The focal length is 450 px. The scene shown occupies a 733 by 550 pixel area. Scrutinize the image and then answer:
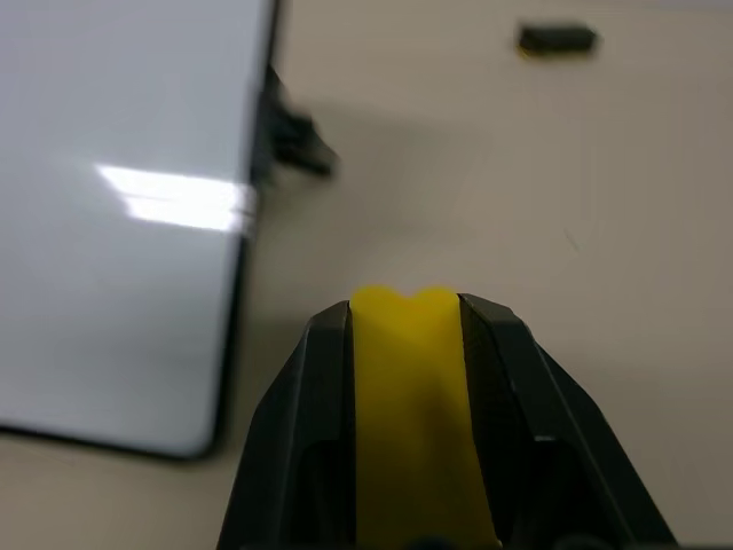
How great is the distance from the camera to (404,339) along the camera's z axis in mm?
91

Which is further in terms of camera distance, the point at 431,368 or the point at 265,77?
the point at 265,77

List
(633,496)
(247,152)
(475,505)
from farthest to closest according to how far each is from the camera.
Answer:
(247,152) → (475,505) → (633,496)

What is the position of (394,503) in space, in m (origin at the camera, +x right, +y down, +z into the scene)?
(0.006, 0.041, 0.080)

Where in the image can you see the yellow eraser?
[407,401]

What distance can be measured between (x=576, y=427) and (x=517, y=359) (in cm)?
1.3

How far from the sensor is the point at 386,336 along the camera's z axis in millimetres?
92

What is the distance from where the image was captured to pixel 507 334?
0.075m

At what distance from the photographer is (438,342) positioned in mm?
92

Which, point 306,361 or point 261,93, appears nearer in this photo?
point 306,361

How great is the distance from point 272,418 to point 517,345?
1.57 inches

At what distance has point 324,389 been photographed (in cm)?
6.6

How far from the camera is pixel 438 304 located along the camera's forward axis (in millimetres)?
95

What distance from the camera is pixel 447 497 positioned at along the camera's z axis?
0.080 m

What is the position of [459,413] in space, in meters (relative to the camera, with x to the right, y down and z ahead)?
(0.019, 0.026, 0.086)

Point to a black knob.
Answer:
[292,131]

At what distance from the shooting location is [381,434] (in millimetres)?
84

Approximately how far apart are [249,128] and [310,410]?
0.111m
